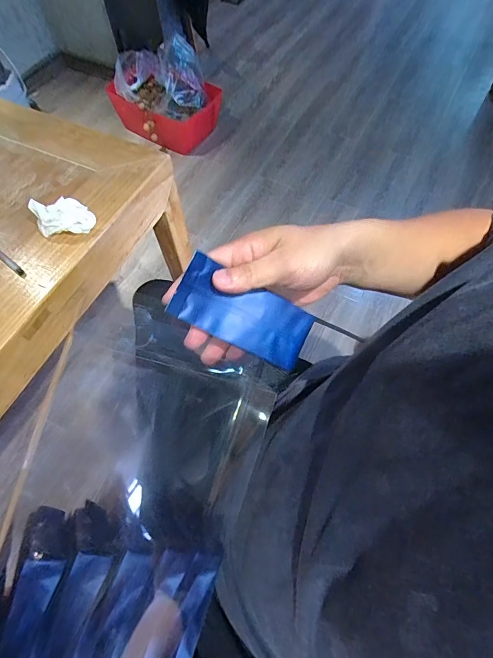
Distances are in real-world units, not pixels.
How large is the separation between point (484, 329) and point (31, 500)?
109.0 cm

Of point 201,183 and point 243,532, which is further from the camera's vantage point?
point 201,183

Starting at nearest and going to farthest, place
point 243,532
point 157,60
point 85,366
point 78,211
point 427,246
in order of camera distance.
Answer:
1. point 243,532
2. point 427,246
3. point 78,211
4. point 85,366
5. point 157,60

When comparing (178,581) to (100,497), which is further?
(100,497)

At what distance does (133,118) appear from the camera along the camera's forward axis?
1.81 metres

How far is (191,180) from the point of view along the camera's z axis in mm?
1705

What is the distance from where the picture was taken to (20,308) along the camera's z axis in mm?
519

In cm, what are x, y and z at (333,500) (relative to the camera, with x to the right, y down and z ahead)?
(6.0, 11.8, 26.0)

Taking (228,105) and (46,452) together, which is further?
(228,105)

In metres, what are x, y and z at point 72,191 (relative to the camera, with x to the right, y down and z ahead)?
(-0.284, -0.225, 0.619)

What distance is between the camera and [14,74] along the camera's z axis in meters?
1.75

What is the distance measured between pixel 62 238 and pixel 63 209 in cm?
4.3

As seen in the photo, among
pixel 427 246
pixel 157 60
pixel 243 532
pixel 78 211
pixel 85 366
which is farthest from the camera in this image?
pixel 157 60

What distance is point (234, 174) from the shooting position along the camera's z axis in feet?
5.91

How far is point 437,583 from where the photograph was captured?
6.96 inches

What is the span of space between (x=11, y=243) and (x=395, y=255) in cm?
54.0

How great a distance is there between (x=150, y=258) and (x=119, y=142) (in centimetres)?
80.3

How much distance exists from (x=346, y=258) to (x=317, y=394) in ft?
0.41

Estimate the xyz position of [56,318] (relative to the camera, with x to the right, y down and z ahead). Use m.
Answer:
(-0.282, -0.016, 0.562)

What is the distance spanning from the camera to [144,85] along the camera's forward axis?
1.74 m

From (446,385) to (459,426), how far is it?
0.03 metres

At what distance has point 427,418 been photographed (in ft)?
0.71
